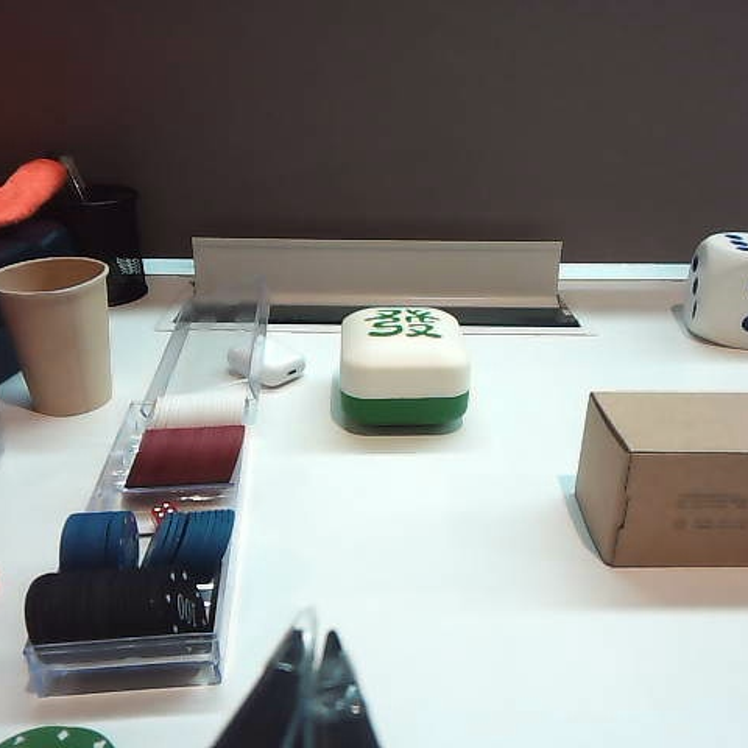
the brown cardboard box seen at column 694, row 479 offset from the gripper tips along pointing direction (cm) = 21
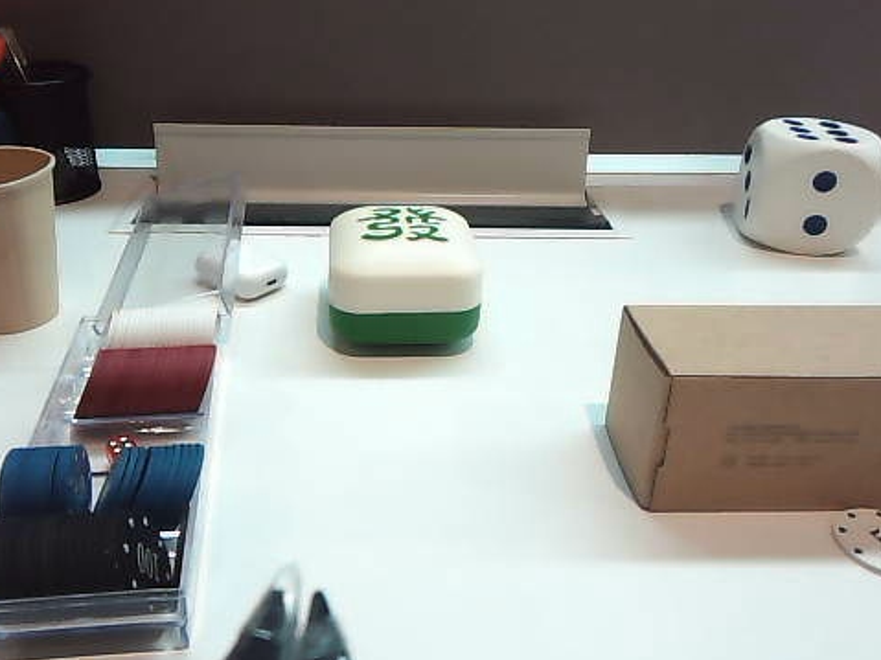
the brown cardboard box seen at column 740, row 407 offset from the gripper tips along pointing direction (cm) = 21
